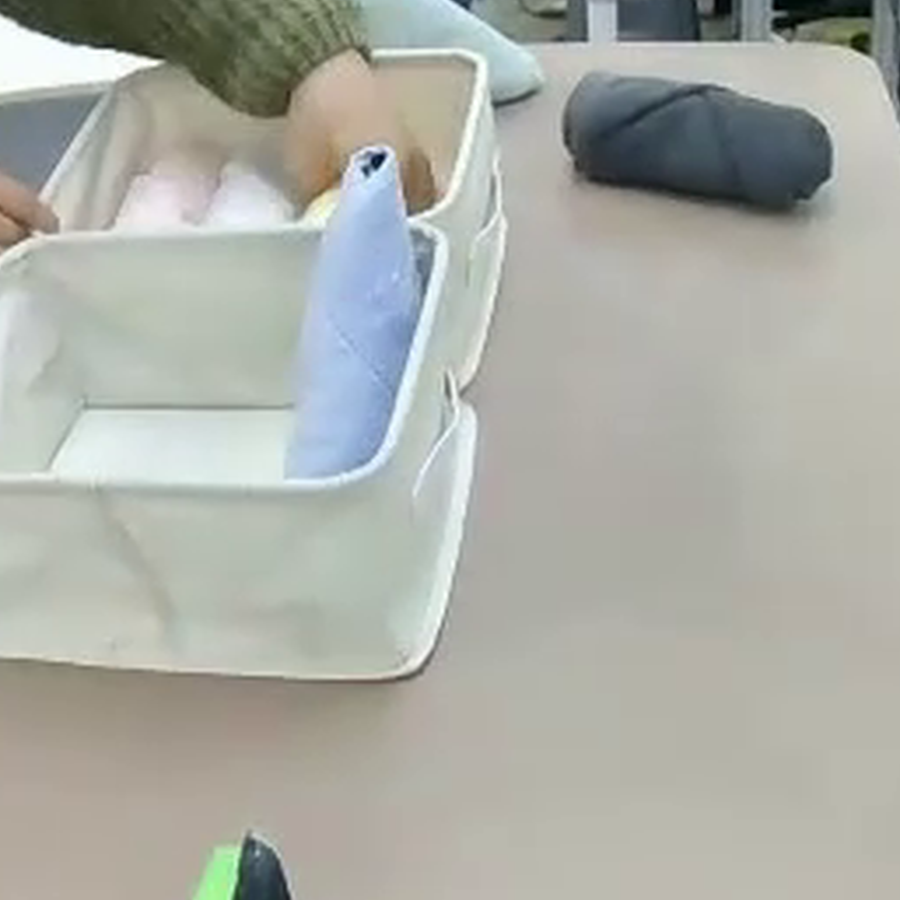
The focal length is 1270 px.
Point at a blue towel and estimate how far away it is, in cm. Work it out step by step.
Location: (362, 309)
Endpoints: (306, 308), (416, 330)
Span in pixels = √((416 - 306)² + (330 - 308)²) = 112 px
Real span ≈ 5.8 cm
Distance from the camera = focal length · real span / span in pixels = 1270 · 5.8 / 112 = 65.8 cm
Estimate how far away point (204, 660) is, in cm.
64.9
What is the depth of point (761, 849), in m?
0.561
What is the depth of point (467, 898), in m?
0.555
